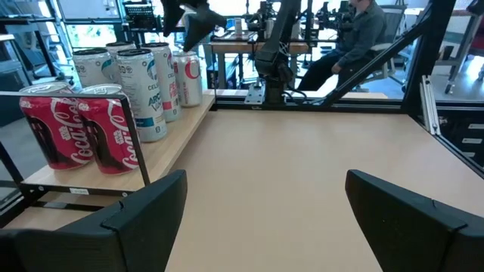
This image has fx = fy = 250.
### Compute the left/right, up/down and forward/back components of the move to the silver diet cola can located at x=93, y=60, in the hand frame. I need it in cm. Format: JSON Positive means right and up and forward.
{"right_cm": -25.7, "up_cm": 4.0, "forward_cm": 31.7}

